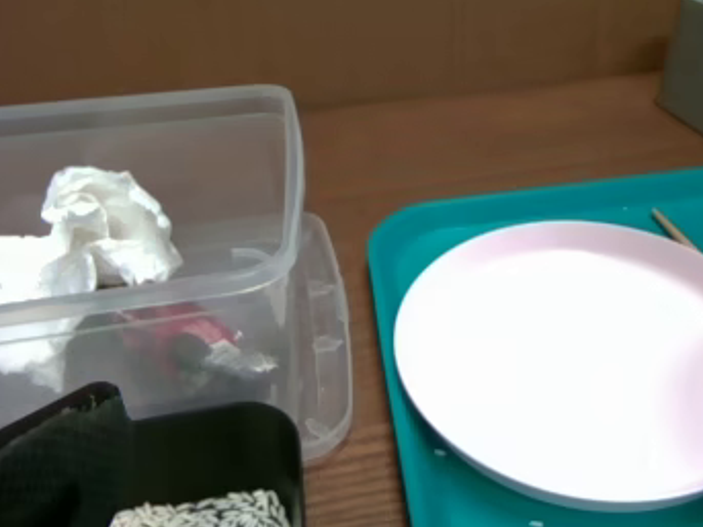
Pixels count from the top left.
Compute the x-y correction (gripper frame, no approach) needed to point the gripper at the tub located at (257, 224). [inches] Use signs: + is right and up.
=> [-4.8, -5.2]
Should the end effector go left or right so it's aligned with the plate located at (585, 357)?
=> right
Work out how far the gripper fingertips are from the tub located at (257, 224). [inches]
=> 13.5
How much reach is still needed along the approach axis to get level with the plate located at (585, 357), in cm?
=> 18.8
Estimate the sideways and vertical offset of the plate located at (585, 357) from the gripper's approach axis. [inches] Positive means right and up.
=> [2.6, -5.9]
